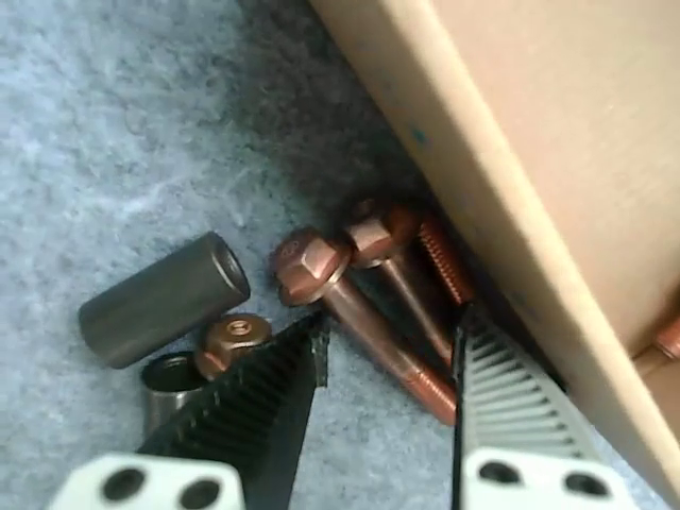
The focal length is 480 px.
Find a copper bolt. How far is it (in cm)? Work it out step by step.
Location: (237, 334)
Edge pixels: (196, 364), (261, 318)
Span in pixels = √((261 - 196)² + (364 - 318)²) = 80 px
True span ≈ 1.9 cm
Distance = focal length × true span / span in pixels = 480 × 1.9 / 80 = 11.4 cm
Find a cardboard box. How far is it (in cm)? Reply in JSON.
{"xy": [532, 108], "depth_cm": 11.9}
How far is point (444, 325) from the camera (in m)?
0.127
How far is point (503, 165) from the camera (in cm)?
6.5
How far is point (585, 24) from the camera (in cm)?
11.4
